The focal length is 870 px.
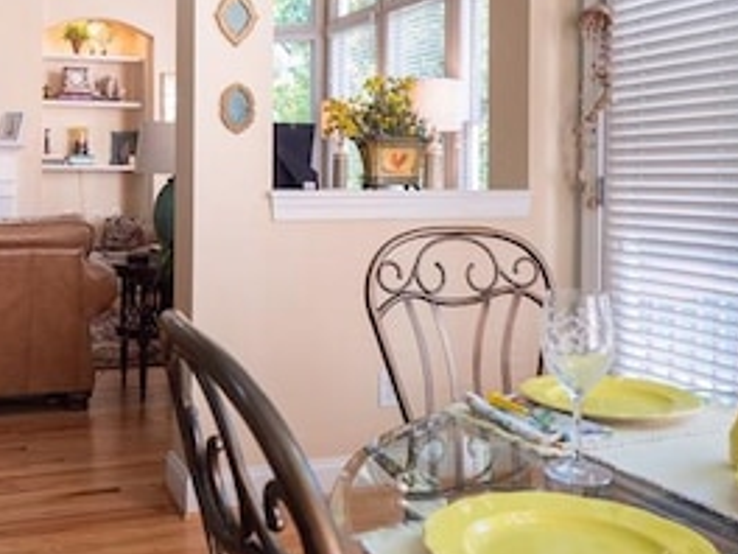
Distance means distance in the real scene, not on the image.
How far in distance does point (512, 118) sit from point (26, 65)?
5.12 metres

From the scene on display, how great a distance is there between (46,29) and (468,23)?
390 centimetres

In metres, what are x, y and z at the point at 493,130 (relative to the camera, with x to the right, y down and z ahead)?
(0.48, -0.60, 3.57)

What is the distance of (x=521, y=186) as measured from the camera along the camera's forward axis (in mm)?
3418

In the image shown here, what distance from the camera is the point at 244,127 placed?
2.87 metres

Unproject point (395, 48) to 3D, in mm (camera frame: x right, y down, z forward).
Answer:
(185, -1793, 6758)

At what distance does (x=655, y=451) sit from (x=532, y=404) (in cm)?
24

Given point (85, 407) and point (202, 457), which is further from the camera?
point (85, 407)

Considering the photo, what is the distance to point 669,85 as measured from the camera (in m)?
3.00

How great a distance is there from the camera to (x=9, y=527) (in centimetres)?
268

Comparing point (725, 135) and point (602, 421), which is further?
point (725, 135)

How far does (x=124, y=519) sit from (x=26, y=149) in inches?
198

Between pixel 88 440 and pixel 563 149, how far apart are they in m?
2.21

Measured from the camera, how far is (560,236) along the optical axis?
3.46 m

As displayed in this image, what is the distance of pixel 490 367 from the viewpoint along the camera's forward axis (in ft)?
10.9

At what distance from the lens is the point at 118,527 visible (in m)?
2.74

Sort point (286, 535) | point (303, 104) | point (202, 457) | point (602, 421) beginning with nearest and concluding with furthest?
point (202, 457), point (602, 421), point (286, 535), point (303, 104)

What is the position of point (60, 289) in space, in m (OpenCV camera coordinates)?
(-1.39, 0.05, 3.78)

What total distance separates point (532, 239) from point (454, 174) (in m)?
2.59

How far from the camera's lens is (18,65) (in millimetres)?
6986

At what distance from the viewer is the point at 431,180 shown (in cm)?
555

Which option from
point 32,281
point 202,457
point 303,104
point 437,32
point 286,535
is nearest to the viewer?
point 202,457

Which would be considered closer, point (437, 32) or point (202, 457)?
point (202, 457)
